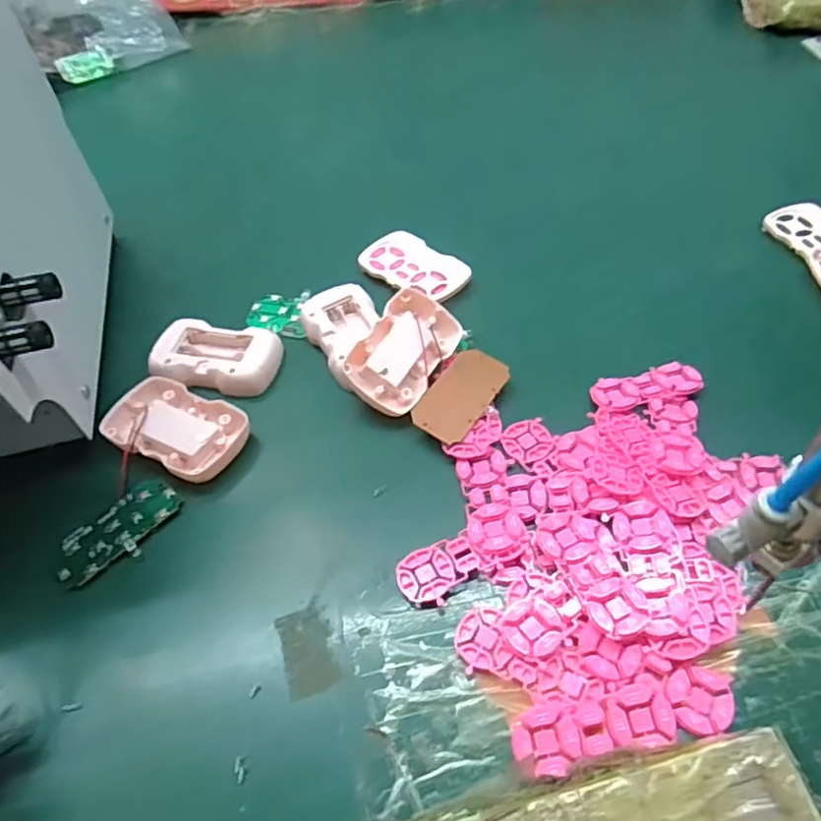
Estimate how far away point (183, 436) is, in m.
0.384
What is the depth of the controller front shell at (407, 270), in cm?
48.4
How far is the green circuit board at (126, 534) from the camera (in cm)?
35.4
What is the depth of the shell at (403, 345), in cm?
41.0
